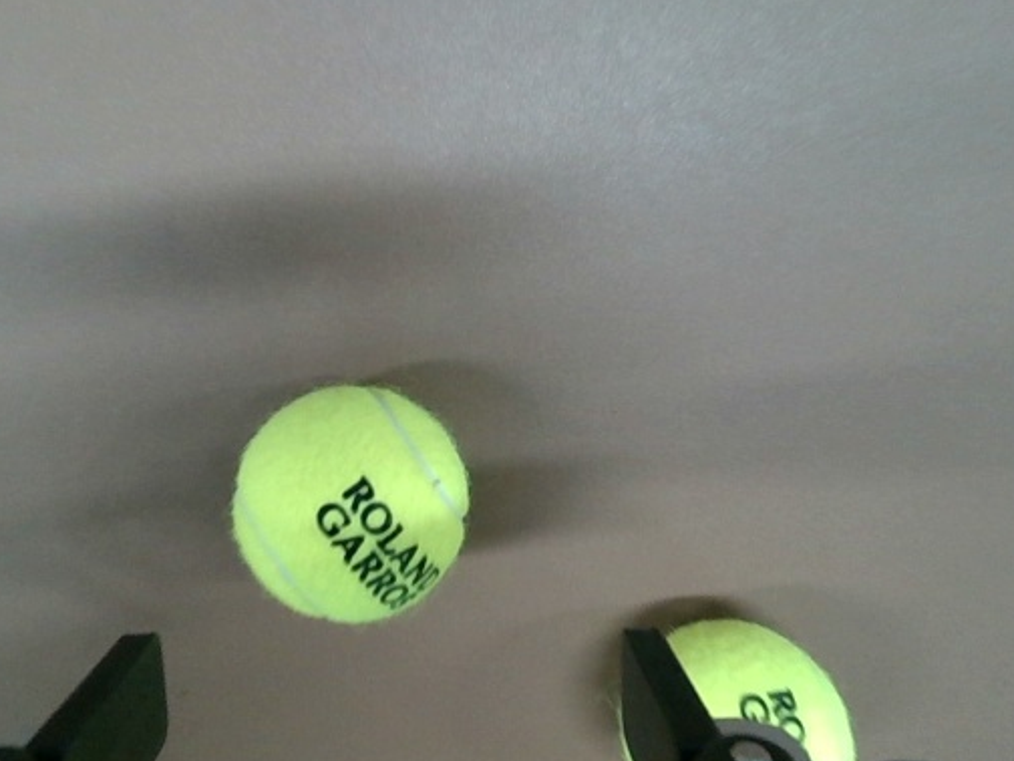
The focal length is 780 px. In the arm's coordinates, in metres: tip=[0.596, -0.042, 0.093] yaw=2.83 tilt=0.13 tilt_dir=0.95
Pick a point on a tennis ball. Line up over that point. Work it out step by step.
Tennis ball: pixel (349, 508)
Spot straight below the gripper: (410, 545)
Offset right in the picture ~ -0.015 m
Offset up in the picture ~ 0.012 m
Picture right, in the arm's axes = (cos(yaw), sin(yaw)) = (cos(2.83), sin(2.83)) = (-0.952, 0.307)
Picture up, in the arm's axes = (-sin(yaw), cos(yaw)) = (-0.307, -0.952)
Move = offset right * picture right + offset up * picture up = -0.015 * (-0.952, 0.307) + 0.012 * (-0.307, -0.952) = (0.011, -0.016) m
New position = tip + move = (0.596, -0.042) + (0.011, -0.016) = (0.607, -0.058) m
Distance to move = sqrt(0.011**2 + (-0.016)**2) = 0.019 m
Lined up to begin with (within 0.02 m)? 0.019 < 0.02, so yes
